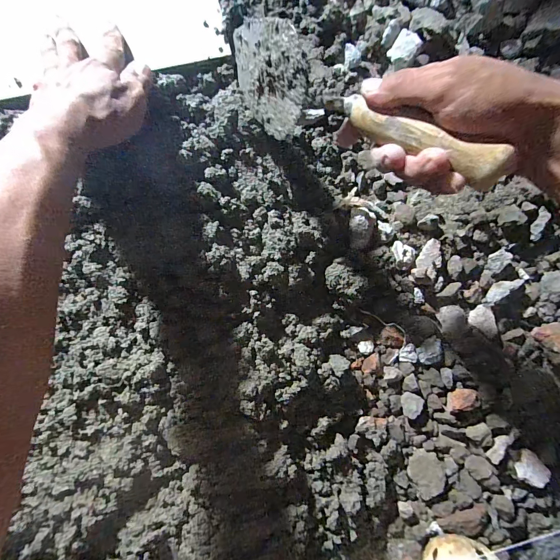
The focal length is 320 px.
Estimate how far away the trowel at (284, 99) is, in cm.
27.1
